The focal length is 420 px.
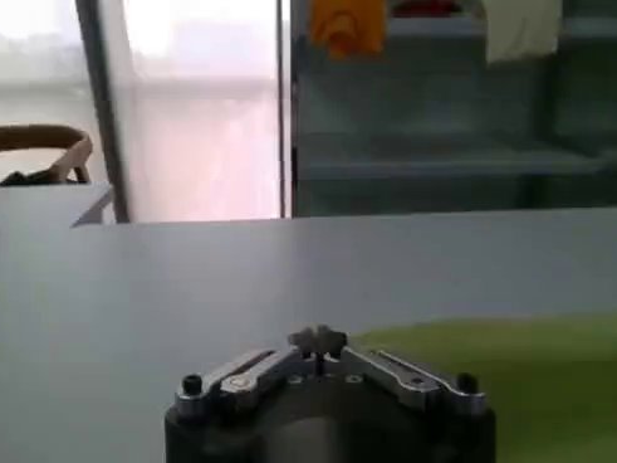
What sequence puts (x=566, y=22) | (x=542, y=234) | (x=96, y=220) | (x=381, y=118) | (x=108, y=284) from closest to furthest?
(x=108, y=284) < (x=542, y=234) < (x=96, y=220) < (x=566, y=22) < (x=381, y=118)

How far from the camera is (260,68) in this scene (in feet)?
5.15

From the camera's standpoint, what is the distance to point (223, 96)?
1605 mm

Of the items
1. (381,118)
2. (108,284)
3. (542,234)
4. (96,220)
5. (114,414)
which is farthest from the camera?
(381,118)

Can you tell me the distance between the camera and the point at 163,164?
1694 millimetres

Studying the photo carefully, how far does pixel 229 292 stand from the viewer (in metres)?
0.43

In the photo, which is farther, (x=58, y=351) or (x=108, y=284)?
(x=108, y=284)

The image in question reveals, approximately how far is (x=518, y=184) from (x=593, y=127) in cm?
29.1

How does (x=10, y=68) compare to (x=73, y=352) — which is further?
(x=10, y=68)

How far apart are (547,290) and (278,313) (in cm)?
28.6

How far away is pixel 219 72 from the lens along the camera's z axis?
1572 millimetres

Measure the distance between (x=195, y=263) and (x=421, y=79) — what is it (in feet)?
4.01

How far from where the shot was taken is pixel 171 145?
1667 mm

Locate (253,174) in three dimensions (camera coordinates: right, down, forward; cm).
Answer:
(-23.3, -23.8, 172.9)

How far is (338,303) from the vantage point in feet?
1.37

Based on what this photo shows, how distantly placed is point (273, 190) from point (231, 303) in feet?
4.51

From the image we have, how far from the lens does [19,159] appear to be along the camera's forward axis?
157.9cm

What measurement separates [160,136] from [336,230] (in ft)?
4.26

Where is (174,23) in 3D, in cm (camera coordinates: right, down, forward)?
(-49.3, -76.1, 149.9)

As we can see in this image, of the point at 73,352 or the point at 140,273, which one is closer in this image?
the point at 73,352

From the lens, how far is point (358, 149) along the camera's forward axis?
1.30 meters

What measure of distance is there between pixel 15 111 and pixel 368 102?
1.36 m

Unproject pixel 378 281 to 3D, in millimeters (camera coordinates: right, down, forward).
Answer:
(77, 55, 460)
